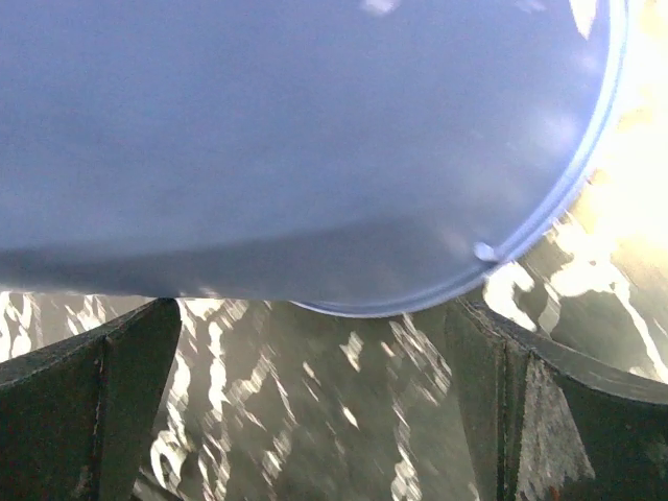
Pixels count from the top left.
Q1. Which sits in front relative to the camera, pixel [196, 419] or pixel [543, 317]?
A1. Closer: pixel [543, 317]

Q2. camera to pixel [638, 38] distance pls
A2. Roughly 18.0 cm from the viewpoint.

Q3. When you look at this photo, can you tell me which of the two, pixel [563, 457] or pixel [269, 409], is positioned farther away from the camera that took it?
A3. My answer is pixel [269, 409].

Q4. how far away is pixel [625, 200] from the camera in this shot
A4. 17.9 cm, roughly.

Q5. Find the depth of pixel [590, 167].
A5. Estimated at 18.1 cm.

